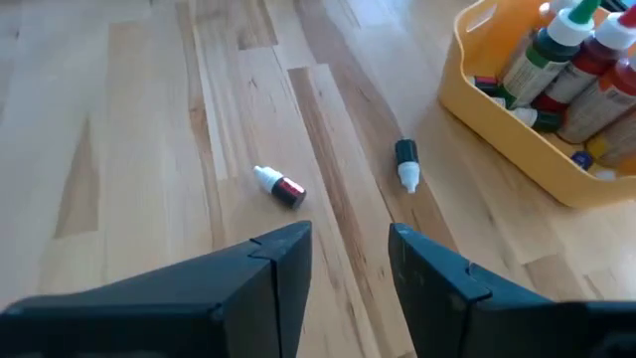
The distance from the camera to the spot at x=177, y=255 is 24.4 cm.
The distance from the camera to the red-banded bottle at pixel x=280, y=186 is 26.1 cm.
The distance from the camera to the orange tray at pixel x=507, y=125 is 27.2 cm.
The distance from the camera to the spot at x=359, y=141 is 30.3 cm.
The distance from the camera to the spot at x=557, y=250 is 26.7 cm.
